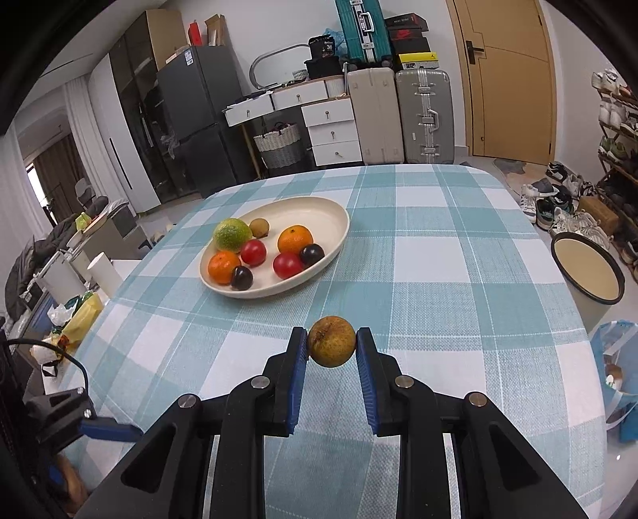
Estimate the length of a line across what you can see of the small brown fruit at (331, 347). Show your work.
Physical span ≈ 2.6 cm
Endpoints: (331, 315), (331, 367)
Span in pixels = 367 - 315 = 52 px
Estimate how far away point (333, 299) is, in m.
0.23
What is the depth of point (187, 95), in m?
1.42
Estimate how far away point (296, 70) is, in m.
1.55
